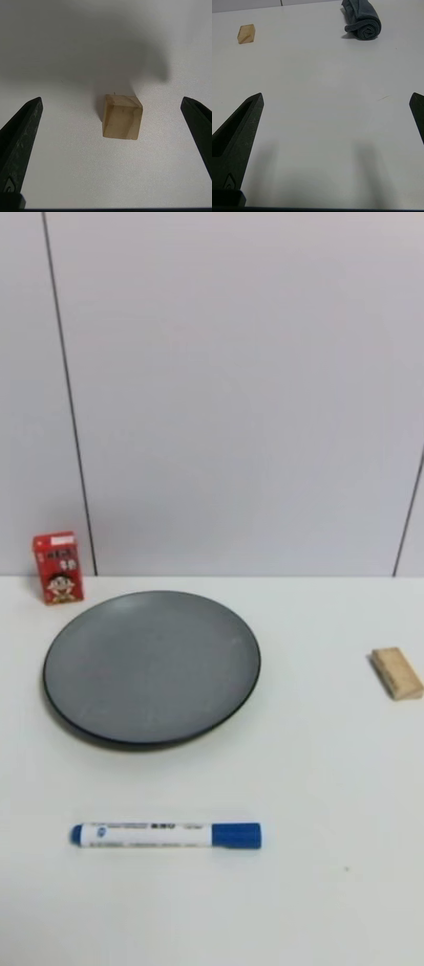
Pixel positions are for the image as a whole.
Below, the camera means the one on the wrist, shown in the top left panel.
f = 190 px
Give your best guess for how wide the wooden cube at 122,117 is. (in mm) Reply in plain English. 26mm
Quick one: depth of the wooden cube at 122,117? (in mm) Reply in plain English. Roughly 130mm.
